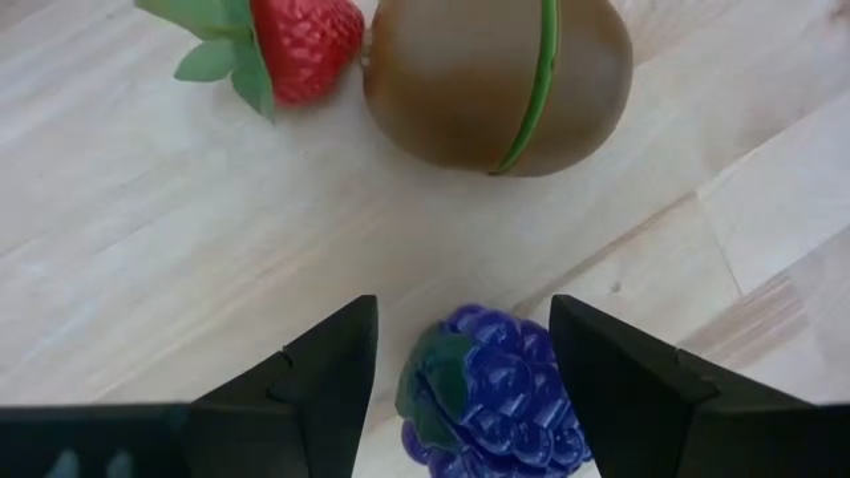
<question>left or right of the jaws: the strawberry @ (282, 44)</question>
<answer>Compared with the jaws, the strawberry @ (282, 44) is off to the left.</answer>
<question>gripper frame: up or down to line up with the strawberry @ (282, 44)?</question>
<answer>In the gripper's frame, the vertical direction toward the strawberry @ (282, 44) is up.</answer>
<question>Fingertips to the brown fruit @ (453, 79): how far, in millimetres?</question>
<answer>Distance from the claw tips to the brown fruit @ (453, 79) is estimated at 57 mm.</answer>
